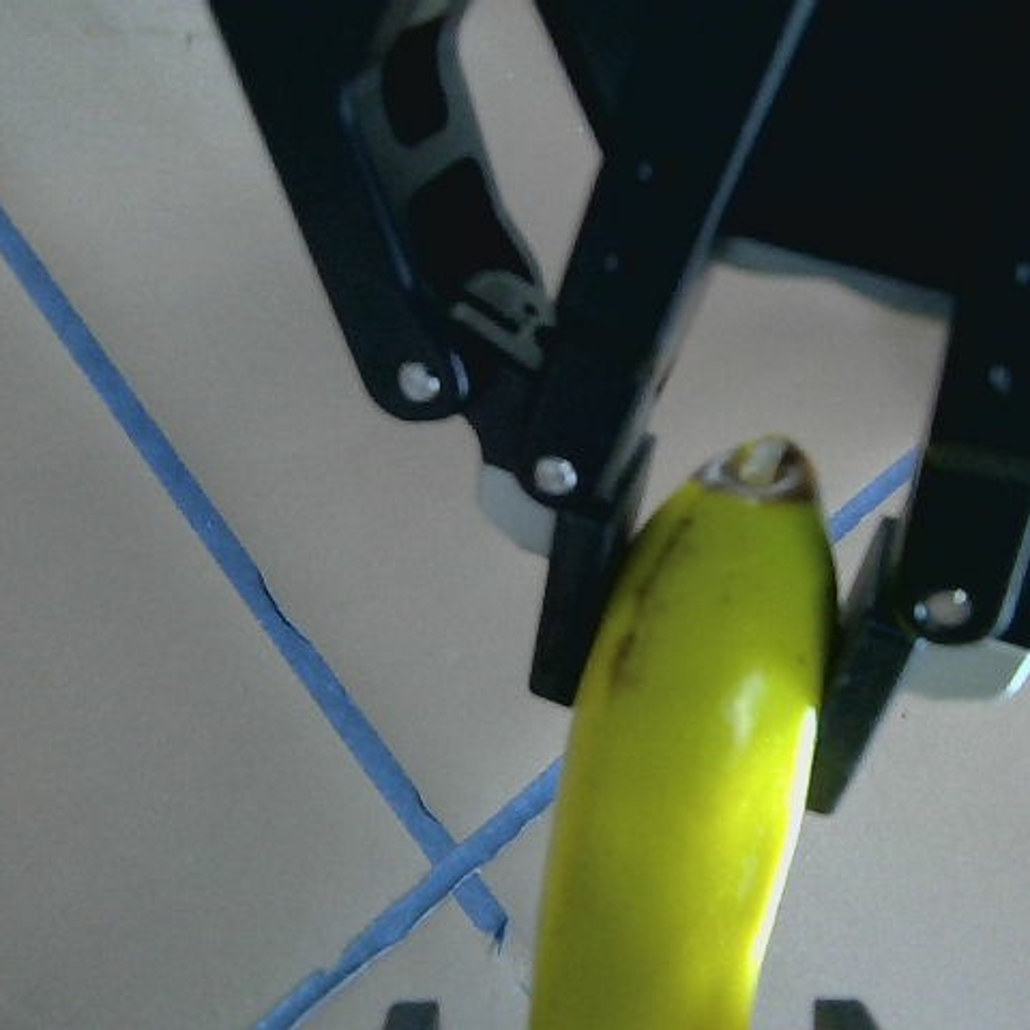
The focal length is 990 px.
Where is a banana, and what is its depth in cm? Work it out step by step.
Location: (696, 707)
Edges: (574, 719), (810, 761)
Size in the image = √((810 - 574)² + (761 - 719)²) = 240 px
True size ≈ 2.9 cm
Depth = focal length × true size / size in the image = 990 × 2.9 / 240 = 12.0 cm
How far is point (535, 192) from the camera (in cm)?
44.5
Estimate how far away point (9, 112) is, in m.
0.357
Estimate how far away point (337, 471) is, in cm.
34.8
